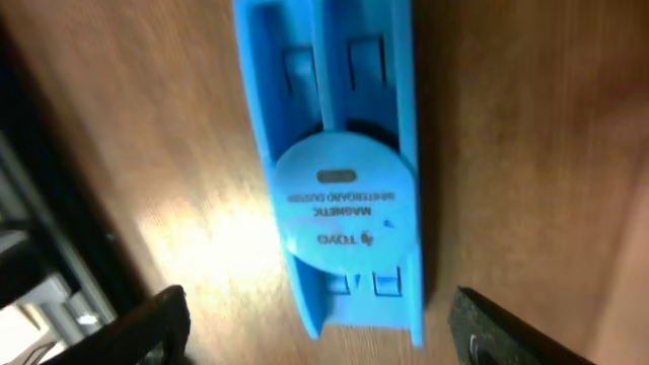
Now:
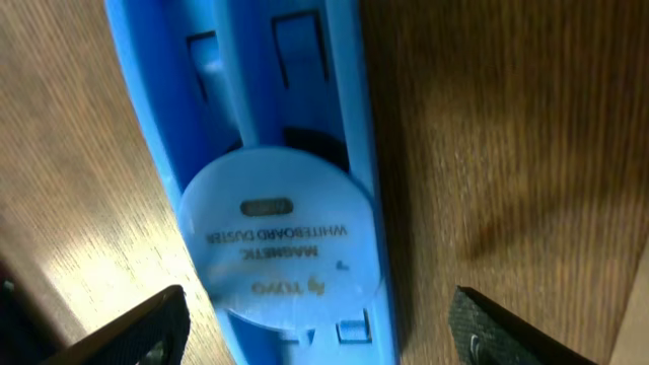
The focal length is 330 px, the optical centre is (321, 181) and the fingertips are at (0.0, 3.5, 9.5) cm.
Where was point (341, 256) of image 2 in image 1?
[388, 216]
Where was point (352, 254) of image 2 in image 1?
[396, 216]
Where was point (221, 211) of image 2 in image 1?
[302, 178]
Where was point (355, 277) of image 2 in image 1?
[397, 233]
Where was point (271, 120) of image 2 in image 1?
[342, 112]
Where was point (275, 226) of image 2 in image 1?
[341, 191]
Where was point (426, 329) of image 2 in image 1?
[446, 290]
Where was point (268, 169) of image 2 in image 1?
[340, 150]
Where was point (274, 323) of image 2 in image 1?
[330, 268]
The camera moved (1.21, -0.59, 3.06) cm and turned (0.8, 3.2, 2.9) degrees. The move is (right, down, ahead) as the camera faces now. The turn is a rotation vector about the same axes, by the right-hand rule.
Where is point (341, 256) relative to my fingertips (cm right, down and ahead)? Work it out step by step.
Match in image 1: (388, 216)
Lens distortion: small
Without the rotation = (388, 216) rotated by (-0.8, -3.2, -2.9) degrees = (371, 217)
Disparity in y = 217 - 256 = -39 px
Pixels from centre = 217 - 181 = 36 px
Depth = (focal length * move down - pixels from centre * move ahead) / disparity = (330 * (-0.59) - 36 * 3.06) / (-39) = (-194.7 - 110.16) / (-39) = -304.86 / (-39) = 7.8 cm
Right of the camera = (x - centre x) * depth / focal length = (341 - 321) * 7.8 / 330 = 0.5 cm
Down from the camera = (y - centre y) * depth / focal length = (256 - 181) * 7.8 / 330 = 1.8 cm
Offset = (right, down, depth) - fingertips = (0.5, 1.8, 7.8) - (0.0, 3.5, 9.5) = (0.5, -1.7, -1.7) cm
If I closed now, would that point be between the fingertips? no
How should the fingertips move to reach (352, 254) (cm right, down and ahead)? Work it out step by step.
Match in image 1: (396, 216)
Lens distortion: small
Without the rotation = (396, 216) rotated by (-0.8, -3.2, -2.9) degrees = (379, 217)
Disparity in y = 217 - 254 = -37 px
Pixels from centre = 217 - 181 = 36 px
Depth = (focal length * move down - pixels from centre * move ahead) / disparity = (330 * (-0.59) - 36 * 3.06) / (-37) = (-194.7 - 110.16) / (-37) = -304.86 / (-37) = 8.2 cm
Right of the camera = (x - centre x) * depth / focal length = (352 - 321) * 8.2 / 330 = 0.8 cm
Down from the camera = (y - centre y) * depth / focal length = (254 - 181) * 8.2 / 330 = 1.8 cm
Offset = (right, down, depth) - fingertips = (0.8, 1.8, 8.2) - (0.0, 3.5, 9.5) = (0.8, -1.7, -1.3) cm
If I closed now, would that point be between the fingertips? no
